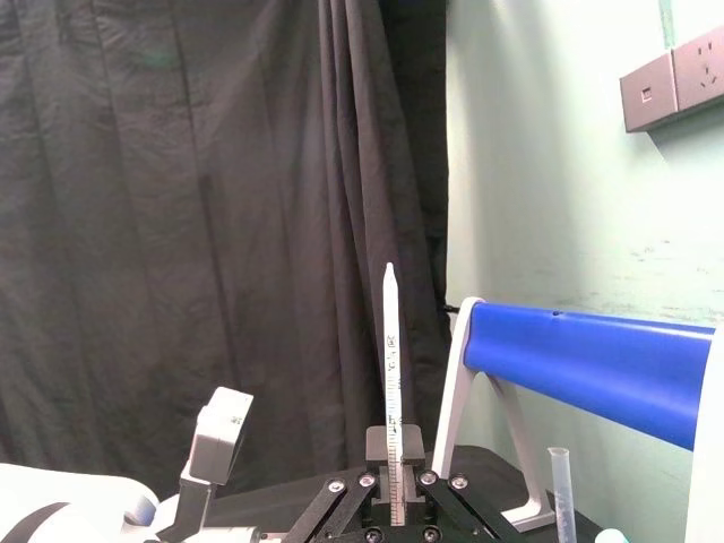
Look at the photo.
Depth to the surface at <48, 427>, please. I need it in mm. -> about 1117 millimeters
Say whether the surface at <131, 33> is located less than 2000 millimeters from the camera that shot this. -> yes
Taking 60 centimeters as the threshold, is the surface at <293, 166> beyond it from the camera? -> yes
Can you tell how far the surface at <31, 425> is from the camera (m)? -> about 1.114 meters
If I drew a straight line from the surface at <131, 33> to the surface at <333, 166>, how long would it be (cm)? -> about 63.4 centimeters
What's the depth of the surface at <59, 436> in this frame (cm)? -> about 111.9 centimeters
